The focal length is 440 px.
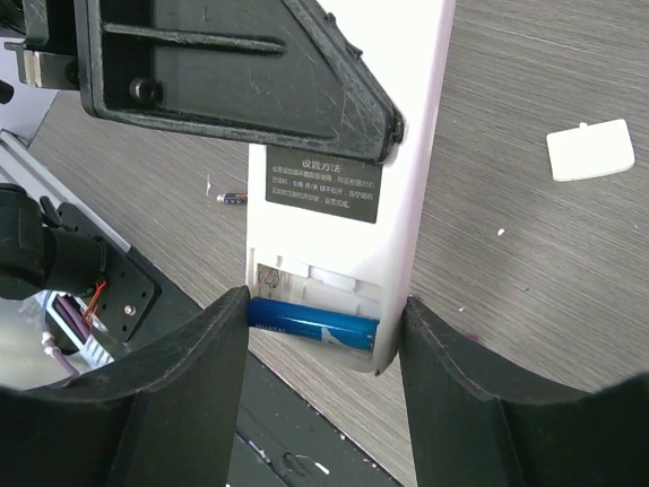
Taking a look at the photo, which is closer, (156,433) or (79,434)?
(79,434)

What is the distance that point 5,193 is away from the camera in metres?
0.379

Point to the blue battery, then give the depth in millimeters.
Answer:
(313, 323), 133 millimeters

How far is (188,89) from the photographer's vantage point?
0.401 feet

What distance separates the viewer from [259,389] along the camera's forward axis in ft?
1.221

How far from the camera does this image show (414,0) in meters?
0.101

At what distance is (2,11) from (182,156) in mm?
311

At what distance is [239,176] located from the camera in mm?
427

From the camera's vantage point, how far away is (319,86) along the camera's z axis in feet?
0.347

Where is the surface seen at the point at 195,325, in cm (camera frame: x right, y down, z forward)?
(-3.2, 2.0, 10.9)

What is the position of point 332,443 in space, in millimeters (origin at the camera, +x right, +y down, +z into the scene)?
(6, 153, 335)

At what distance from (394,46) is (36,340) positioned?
561mm

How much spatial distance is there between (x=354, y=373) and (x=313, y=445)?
65mm

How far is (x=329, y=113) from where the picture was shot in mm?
107

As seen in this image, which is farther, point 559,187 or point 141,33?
point 559,187

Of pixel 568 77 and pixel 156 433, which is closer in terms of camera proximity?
pixel 156 433

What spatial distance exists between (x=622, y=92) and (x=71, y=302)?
1.825 ft

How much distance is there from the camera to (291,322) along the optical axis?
0.447 ft
